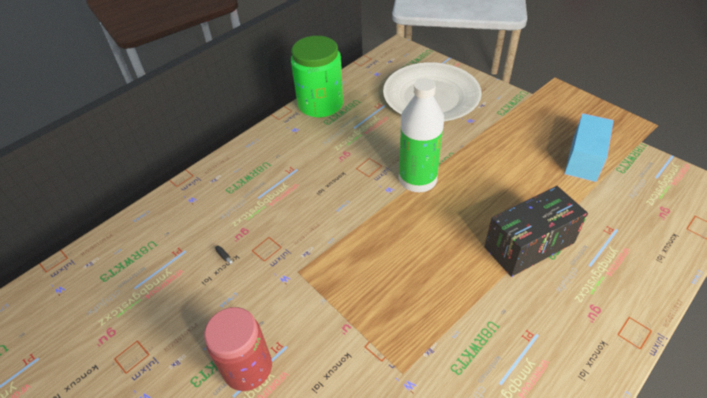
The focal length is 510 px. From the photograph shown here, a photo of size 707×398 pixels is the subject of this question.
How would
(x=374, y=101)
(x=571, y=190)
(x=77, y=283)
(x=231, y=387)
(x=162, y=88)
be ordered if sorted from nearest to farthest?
(x=231, y=387) → (x=77, y=283) → (x=571, y=190) → (x=162, y=88) → (x=374, y=101)

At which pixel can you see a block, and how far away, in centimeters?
(589,148), 81.0 centimeters

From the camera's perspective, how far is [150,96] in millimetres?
908

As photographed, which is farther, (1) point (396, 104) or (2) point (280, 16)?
(2) point (280, 16)

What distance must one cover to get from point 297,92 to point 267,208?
24.6 centimetres

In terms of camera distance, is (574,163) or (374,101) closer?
(574,163)

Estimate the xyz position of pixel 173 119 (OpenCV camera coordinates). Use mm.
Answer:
(-339, -150, 970)

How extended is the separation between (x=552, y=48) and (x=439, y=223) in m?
1.887

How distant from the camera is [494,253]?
0.735 meters

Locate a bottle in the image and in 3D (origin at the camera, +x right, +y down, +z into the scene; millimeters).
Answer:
(420,138), at (98, -88, 749)

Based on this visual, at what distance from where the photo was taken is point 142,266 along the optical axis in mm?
761

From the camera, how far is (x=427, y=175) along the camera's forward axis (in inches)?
31.84

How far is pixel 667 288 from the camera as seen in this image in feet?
2.295

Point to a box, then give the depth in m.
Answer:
(534, 230), 0.686 m

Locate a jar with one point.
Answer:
(238, 348)

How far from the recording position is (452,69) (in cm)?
103.1

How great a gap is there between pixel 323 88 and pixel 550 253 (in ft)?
1.549

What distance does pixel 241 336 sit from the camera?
0.565 metres

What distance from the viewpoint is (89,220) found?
37.15 inches

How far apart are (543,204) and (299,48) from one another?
19.29 inches

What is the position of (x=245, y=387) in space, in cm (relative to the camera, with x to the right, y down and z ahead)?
(-13.0, 22.6, 61.6)
